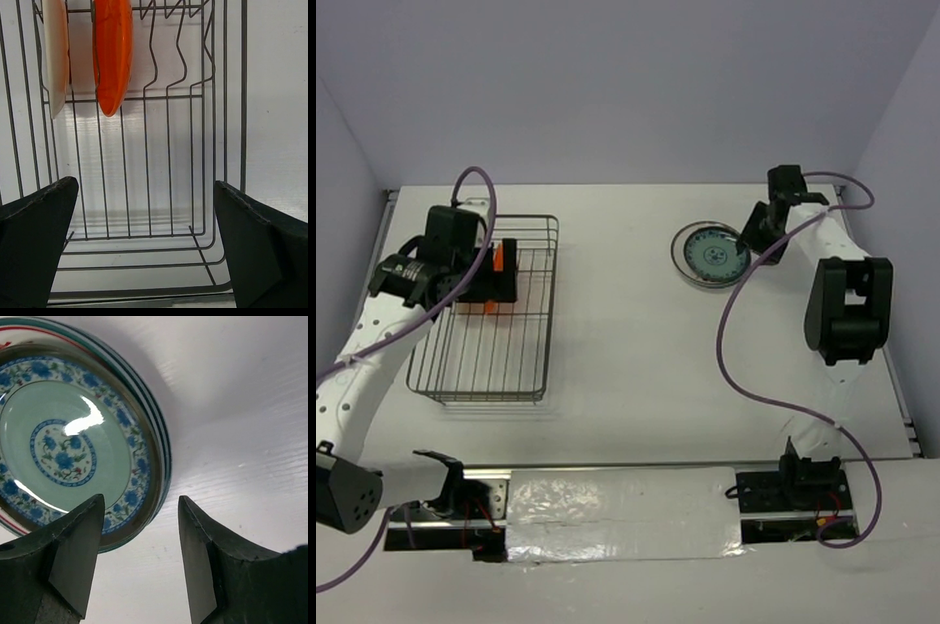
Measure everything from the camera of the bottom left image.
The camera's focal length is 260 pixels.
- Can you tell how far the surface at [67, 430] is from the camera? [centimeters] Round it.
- Close to 18cm.
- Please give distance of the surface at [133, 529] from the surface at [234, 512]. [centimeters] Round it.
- approx 8cm
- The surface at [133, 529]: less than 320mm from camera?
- Yep
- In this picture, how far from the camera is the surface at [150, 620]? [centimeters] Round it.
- That's 28cm.
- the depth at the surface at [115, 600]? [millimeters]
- About 284mm from the camera.
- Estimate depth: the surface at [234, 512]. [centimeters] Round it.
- The camera is 20cm from the surface at [234, 512].
